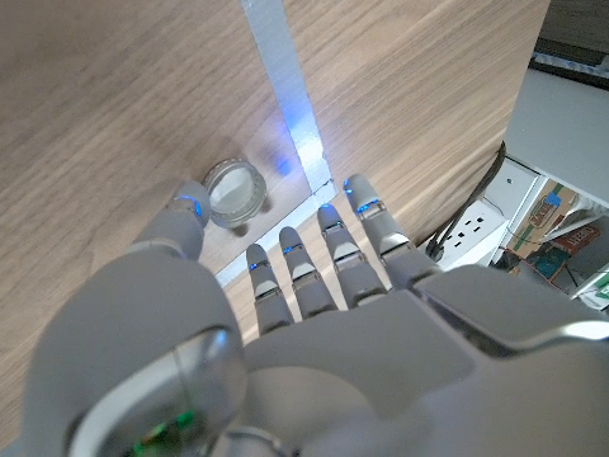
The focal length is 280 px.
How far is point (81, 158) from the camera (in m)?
0.13
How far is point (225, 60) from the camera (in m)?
0.13
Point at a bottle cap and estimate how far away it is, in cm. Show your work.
Position in the image: (236, 191)
Opposite edges: (230, 159), (242, 224)
Span in pixels = sqrt((242 - 230)^2 + (224 - 159)^2) = 66 px
Actual span: about 4.0 cm
Depth = focal length * actual span / span in pixels = 280 * 4.0 / 66 = 17.0 cm
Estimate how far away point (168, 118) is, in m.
0.14
